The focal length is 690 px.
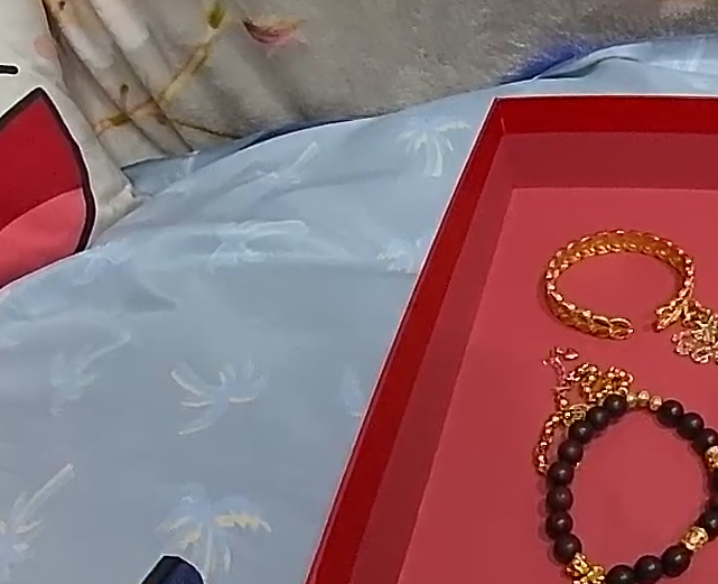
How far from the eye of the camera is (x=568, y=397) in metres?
0.219

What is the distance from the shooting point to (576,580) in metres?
0.167

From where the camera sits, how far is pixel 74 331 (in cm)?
33.6

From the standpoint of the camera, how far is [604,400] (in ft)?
0.678

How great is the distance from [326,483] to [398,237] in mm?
142

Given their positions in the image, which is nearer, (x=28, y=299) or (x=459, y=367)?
(x=459, y=367)

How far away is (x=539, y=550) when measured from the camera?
0.180 meters

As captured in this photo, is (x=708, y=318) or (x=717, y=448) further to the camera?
(x=708, y=318)

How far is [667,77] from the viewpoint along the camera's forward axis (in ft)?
1.074

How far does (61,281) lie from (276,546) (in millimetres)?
221

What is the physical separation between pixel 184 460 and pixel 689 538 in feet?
0.588

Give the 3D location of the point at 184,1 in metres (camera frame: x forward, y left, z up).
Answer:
(0.425, 0.122, 0.194)

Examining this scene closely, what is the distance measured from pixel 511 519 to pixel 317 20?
32.7cm

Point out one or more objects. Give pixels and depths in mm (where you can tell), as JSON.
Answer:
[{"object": "gold chain bracelet", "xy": [588, 275]}, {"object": "shallow red tray", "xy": [375, 415], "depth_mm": 173}, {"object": "black bead bracelet", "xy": [639, 488]}]

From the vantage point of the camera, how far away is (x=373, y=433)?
17.3 cm

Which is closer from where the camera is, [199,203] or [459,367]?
[459,367]

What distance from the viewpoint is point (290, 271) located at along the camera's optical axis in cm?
32.6

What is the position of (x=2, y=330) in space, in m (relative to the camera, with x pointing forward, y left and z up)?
(0.354, 0.203, -0.017)
